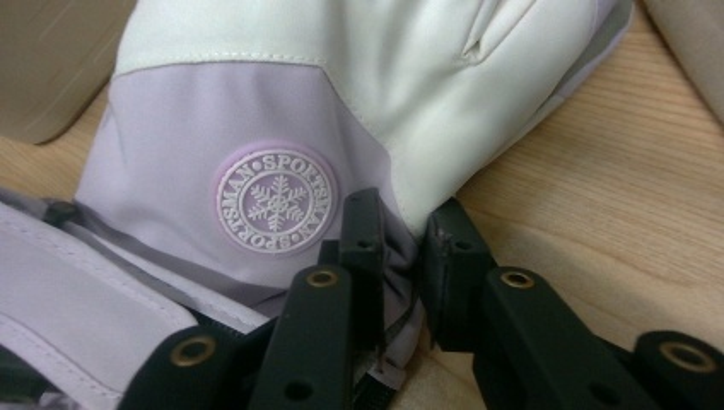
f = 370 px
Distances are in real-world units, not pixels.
The distance from point 193,181 to point 627,171 is 12 cm.
Point 408,53 is at a depth of 8 cm.
A straight line from point 64,127 to point 193,146 would be 20 cm long.
The estimated depth of point 193,146 from the camera is 9 cm.
Of point 289,250 and point 64,127, the camera is closer to point 289,250.
Point 151,118 appears at a camera distance of 9 cm.
The real-world distance between point 408,53 and point 151,118 is approximately 6 cm.
The depth of point 193,181 is 9 cm.
